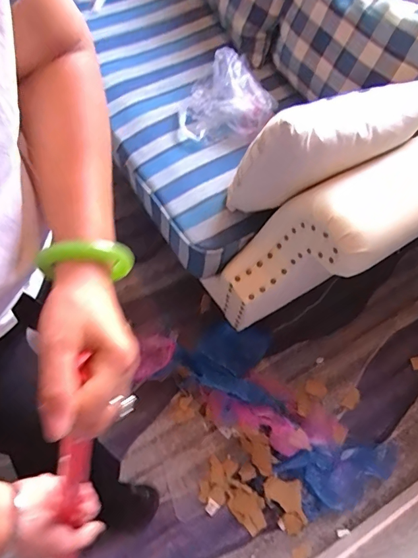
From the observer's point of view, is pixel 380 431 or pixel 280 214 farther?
pixel 380 431

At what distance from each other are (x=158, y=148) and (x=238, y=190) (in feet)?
0.941

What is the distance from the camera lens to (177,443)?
1198 millimetres

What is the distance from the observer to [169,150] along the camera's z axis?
43.47 inches

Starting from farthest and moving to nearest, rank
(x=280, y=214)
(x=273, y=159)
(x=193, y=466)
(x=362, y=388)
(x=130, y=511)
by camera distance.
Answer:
(x=362, y=388) > (x=193, y=466) > (x=130, y=511) > (x=280, y=214) > (x=273, y=159)

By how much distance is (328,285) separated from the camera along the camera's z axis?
4.671 ft

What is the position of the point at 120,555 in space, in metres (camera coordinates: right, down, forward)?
(-0.222, 0.697, 1.084)

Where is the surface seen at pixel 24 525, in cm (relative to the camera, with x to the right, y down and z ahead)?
(-17.0, 22.8, 39.8)

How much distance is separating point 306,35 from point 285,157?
48.0cm

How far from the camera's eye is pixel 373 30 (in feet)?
2.908

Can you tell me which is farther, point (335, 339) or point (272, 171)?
point (335, 339)

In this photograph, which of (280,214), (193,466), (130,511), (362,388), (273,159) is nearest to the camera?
(273,159)

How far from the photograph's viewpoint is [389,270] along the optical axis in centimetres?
154.6

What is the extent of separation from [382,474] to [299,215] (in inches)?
28.90

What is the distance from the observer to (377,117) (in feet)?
2.562

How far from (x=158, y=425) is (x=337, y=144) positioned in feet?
2.887

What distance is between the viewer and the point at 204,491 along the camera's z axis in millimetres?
1144

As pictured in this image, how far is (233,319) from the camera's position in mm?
1164

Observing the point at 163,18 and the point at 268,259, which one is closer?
the point at 268,259

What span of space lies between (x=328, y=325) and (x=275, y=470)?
0.474 metres

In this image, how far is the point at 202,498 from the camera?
1.138m

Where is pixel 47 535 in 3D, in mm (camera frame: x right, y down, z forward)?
(-155, 245, 411)

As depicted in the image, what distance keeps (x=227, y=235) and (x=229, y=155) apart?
0.725 ft
